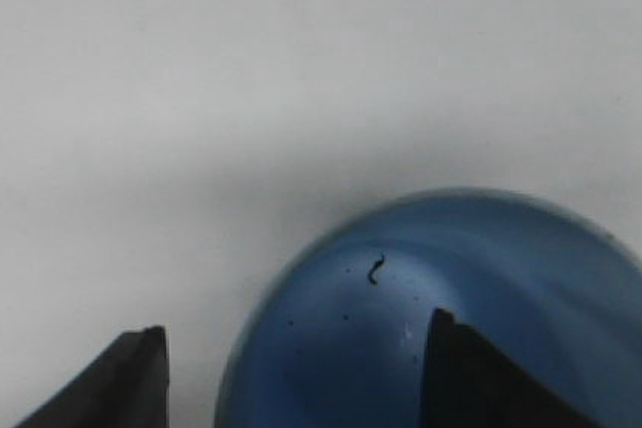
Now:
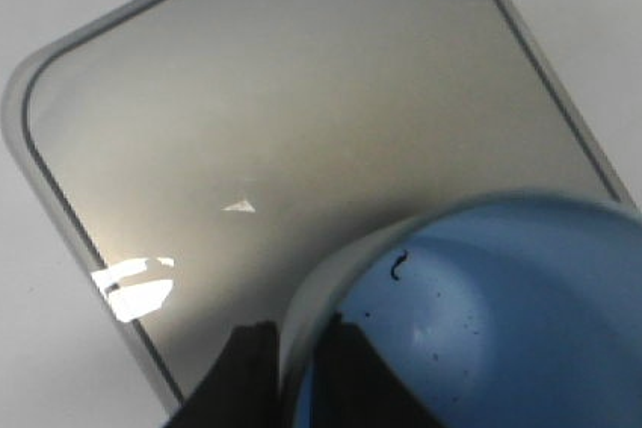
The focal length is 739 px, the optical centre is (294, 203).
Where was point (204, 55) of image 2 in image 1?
out of view
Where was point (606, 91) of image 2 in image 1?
out of view
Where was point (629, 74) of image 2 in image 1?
out of view
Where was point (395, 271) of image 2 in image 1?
moved
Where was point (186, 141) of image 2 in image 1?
out of view
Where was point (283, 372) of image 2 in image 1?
on the gripper
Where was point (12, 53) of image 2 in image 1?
out of view
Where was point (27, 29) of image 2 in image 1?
out of view
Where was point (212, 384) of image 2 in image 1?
on the gripper
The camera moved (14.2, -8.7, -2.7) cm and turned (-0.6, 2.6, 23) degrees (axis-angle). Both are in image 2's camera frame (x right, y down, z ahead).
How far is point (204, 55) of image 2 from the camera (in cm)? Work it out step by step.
In image 1: out of view, so can't triangulate
Estimated depth ≈ 20.3 cm
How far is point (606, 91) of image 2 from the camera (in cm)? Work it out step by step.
In image 1: out of view, so can't triangulate
Estimated depth ≈ 25.4 cm
